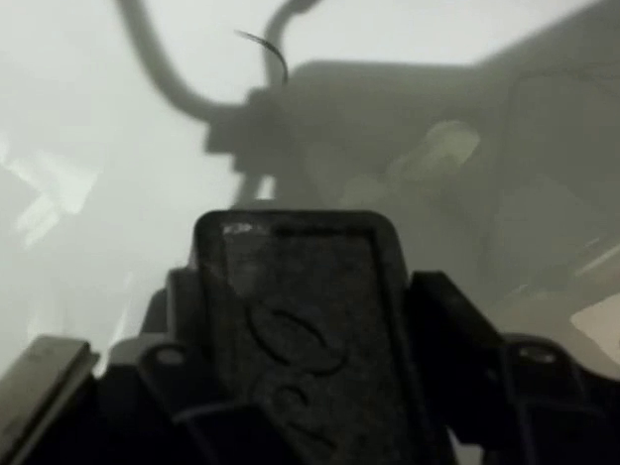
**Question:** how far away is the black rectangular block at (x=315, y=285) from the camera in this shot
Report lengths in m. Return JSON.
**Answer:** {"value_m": 0.163}

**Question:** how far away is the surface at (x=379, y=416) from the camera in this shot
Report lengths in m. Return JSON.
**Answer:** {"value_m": 0.149}

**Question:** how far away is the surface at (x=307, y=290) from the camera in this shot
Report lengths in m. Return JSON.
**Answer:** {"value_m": 0.161}

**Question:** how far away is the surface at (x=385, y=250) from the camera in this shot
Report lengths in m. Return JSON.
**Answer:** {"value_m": 0.171}

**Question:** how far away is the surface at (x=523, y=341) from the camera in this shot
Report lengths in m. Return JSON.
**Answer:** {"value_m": 0.138}

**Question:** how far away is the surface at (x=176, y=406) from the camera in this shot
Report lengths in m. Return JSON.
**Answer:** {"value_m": 0.106}

